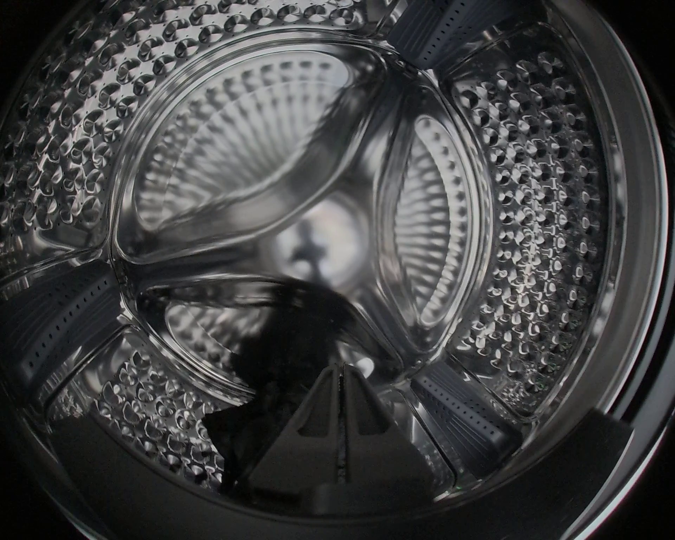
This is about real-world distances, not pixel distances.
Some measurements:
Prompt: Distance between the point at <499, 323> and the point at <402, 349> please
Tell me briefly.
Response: 13.8cm or so.

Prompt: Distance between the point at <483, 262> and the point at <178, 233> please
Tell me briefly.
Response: 38.1cm or so.

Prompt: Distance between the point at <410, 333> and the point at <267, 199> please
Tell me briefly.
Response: 24.0cm or so.

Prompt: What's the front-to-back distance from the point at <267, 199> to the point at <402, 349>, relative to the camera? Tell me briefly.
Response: Around 9.9cm, I think.

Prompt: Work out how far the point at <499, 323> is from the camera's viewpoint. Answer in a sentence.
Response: I'd estimate 18.5cm.

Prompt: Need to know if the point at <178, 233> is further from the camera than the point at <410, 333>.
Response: No.

